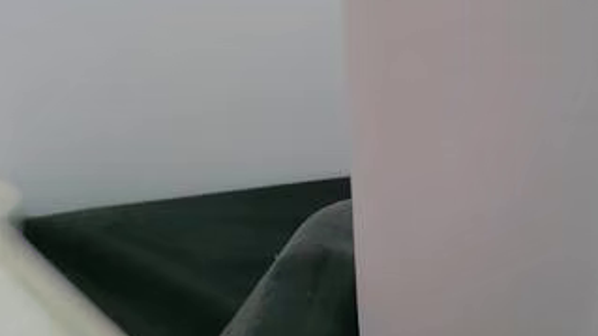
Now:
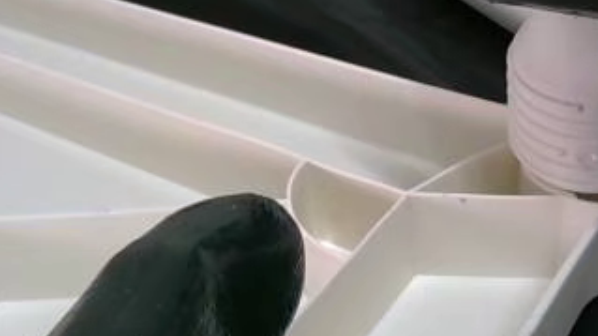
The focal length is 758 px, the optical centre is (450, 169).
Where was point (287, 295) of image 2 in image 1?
on the gripper
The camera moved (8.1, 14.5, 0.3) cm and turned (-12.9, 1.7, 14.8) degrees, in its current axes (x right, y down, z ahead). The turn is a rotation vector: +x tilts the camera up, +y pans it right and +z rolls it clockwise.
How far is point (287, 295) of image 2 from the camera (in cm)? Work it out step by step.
Same point in image 1: it moves with the camera, so can't triangulate
Depth: about 9.4 cm
